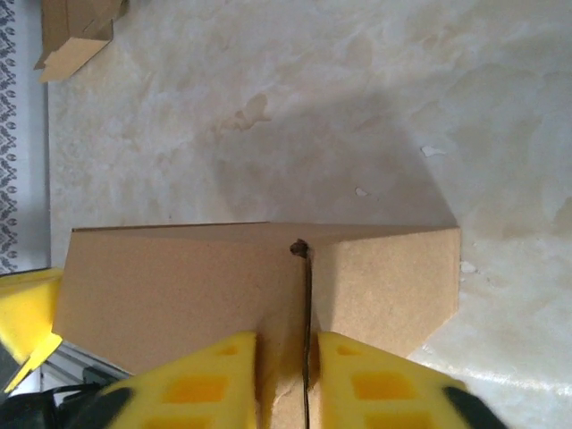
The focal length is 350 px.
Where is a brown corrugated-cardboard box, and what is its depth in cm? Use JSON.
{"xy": [152, 294], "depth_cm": 12.5}
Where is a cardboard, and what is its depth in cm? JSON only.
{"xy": [76, 26], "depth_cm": 55.4}
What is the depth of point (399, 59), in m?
0.23
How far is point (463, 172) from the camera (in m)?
0.20
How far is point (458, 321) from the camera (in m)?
0.20
